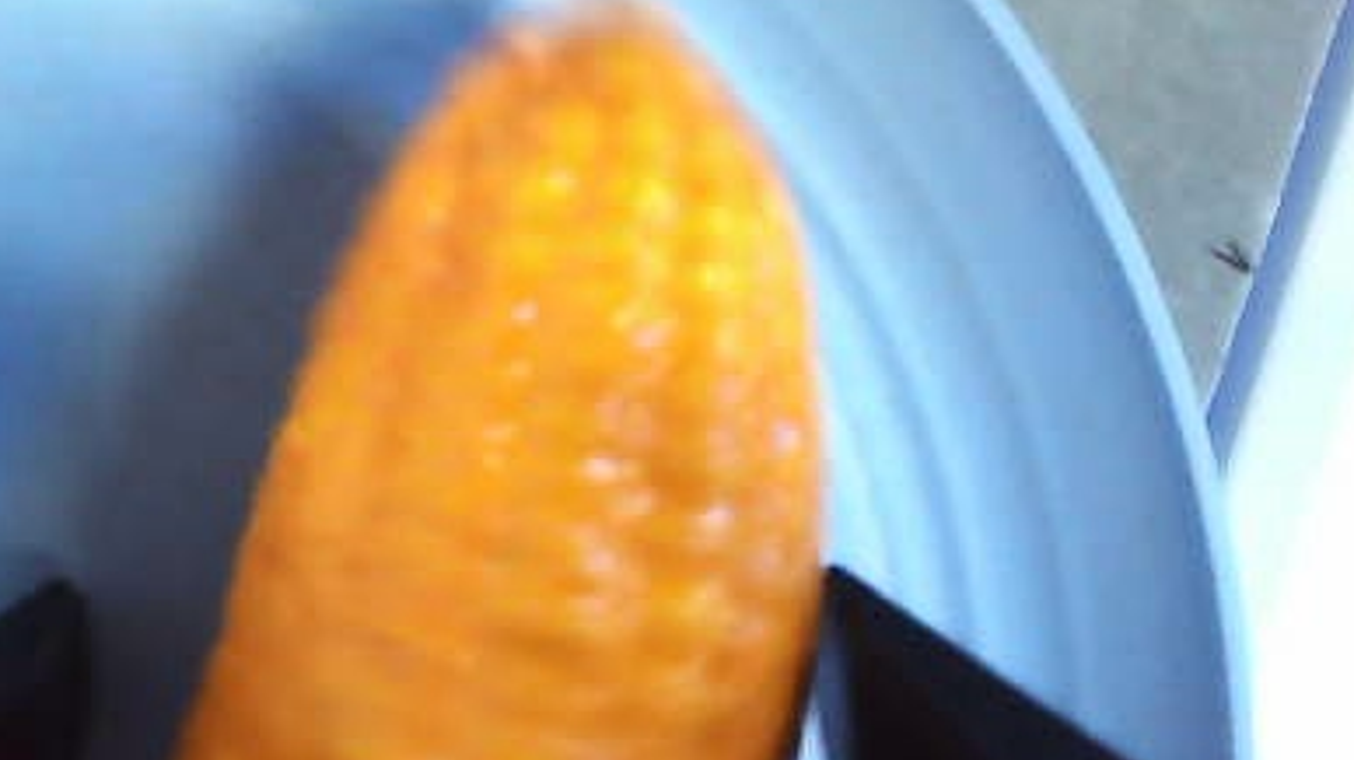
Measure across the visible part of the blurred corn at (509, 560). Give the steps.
Physical size ≈ 4.1 cm
Endpoints: (254, 517), (816, 612)
Size in pixels = √((816 − 254)² + (612 − 517)²) = 570 px
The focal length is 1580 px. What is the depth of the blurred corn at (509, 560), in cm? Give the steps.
Depth = focal length × physical size ÷ size in pixels = 1580 × 4.1 ÷ 570 = 11.4 cm
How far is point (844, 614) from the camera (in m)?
0.11
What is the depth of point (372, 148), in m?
0.15
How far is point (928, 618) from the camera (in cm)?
16.8
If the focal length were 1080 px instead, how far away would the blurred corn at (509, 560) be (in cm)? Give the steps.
Depth = focal length × physical size ÷ size in pixels = 1080 × 4.1 ÷ 570 = 7.8 cm
